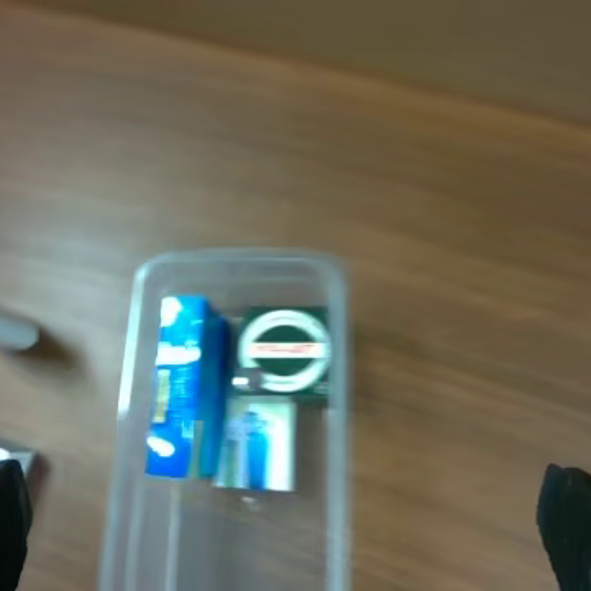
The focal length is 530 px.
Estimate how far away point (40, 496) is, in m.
0.399
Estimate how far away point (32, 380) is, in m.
0.425
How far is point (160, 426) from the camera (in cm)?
32.3
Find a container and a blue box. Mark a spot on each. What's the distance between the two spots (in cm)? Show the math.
Container: at (197, 536), depth ≈ 38.2 cm
Blue box: at (187, 419), depth ≈ 32.2 cm
Offset across the image ≈ 9.8 cm
Depth offset = 38.2 − 32.2 = 6.0 cm
Distance = √(offset across the image² + depth offset²) = √(9.8² + 6.0²) = 11.5 cm
